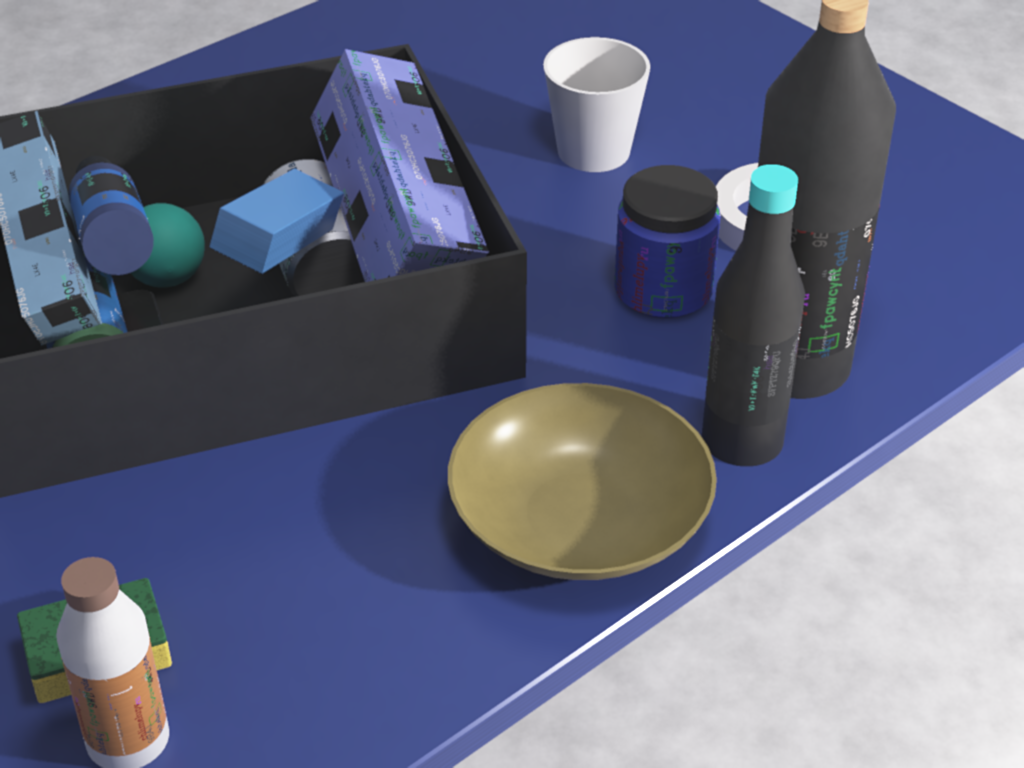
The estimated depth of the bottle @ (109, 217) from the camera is 1.22 m.
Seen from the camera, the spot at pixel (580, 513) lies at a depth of 1.21 m.
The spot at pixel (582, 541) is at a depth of 1.19 m.
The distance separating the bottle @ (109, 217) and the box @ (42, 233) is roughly 0.06 m.
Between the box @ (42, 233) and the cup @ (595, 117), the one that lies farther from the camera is the cup.
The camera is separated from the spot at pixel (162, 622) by 1.15 m.
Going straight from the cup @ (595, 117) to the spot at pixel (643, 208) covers 0.18 m.
